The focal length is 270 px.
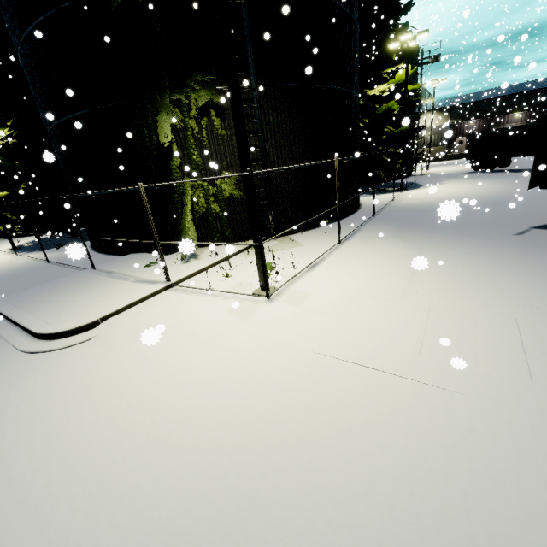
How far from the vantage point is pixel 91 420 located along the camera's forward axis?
165 inches

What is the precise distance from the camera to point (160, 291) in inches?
325

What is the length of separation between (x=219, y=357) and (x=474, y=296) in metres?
5.72

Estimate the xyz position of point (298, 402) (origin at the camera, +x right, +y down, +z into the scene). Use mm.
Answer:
(370, 1901, 4016)

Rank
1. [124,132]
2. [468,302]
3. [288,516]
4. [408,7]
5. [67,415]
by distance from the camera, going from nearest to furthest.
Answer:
1. [288,516]
2. [67,415]
3. [468,302]
4. [124,132]
5. [408,7]

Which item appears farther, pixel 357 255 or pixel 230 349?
pixel 357 255

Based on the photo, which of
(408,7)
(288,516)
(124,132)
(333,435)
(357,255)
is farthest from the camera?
(408,7)

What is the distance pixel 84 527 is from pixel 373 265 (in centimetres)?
787

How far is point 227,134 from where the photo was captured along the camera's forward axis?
35.3 ft

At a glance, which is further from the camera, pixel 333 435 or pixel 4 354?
pixel 4 354

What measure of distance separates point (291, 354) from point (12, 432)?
14.7 ft

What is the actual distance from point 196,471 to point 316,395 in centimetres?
186

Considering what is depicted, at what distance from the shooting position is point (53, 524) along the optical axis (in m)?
2.93

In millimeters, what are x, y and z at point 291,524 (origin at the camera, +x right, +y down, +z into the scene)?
(171, 2447, 2668)

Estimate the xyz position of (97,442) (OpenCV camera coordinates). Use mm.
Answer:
(-2469, 2361, 3826)

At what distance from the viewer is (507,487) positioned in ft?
8.96

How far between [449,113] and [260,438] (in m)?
61.4

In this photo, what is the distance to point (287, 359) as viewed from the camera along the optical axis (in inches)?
194

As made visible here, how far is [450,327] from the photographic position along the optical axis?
17.0 ft

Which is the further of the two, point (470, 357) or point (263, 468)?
point (470, 357)

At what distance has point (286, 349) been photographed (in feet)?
17.0

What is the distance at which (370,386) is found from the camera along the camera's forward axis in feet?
13.5

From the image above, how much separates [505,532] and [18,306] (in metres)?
11.6
